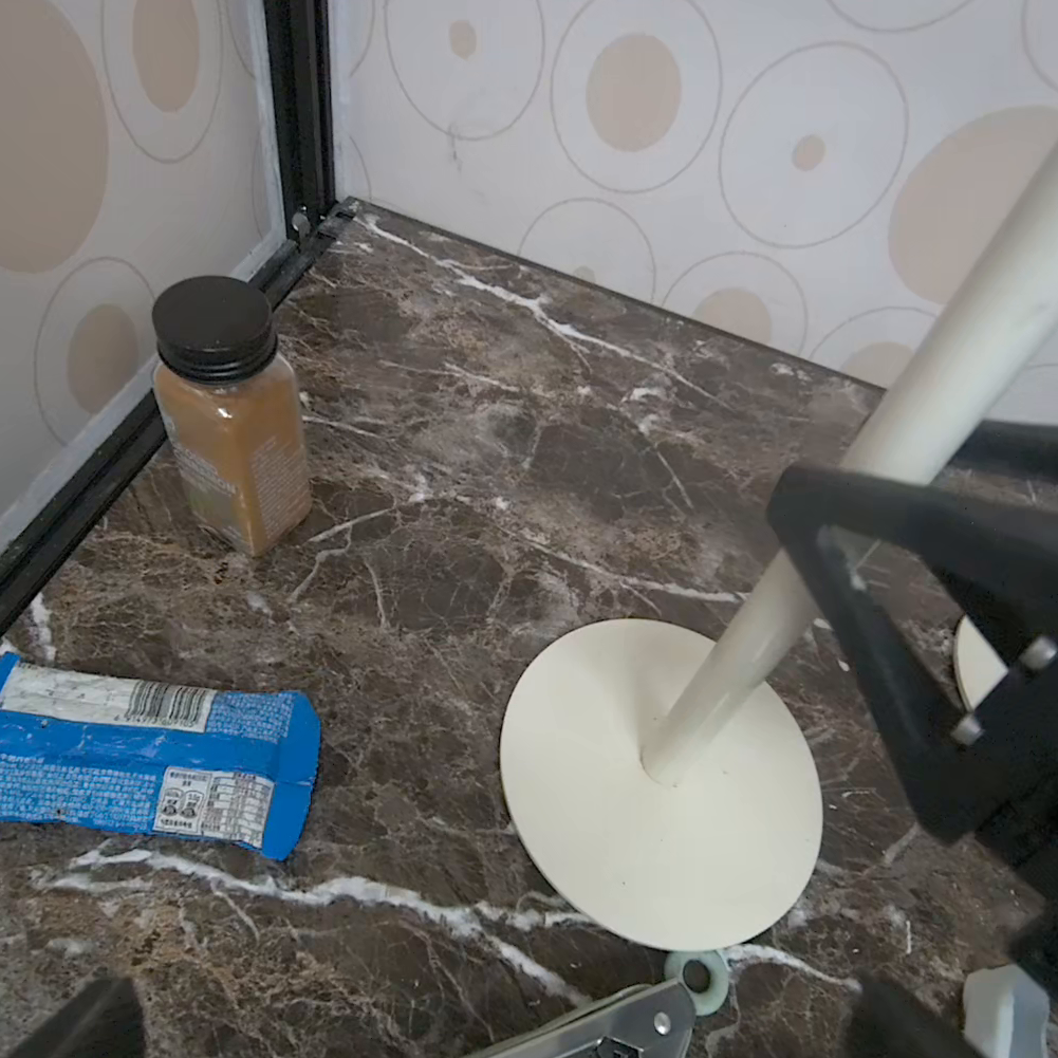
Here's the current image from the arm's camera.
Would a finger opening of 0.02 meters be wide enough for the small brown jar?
no
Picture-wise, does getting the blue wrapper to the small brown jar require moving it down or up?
up
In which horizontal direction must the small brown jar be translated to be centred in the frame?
right
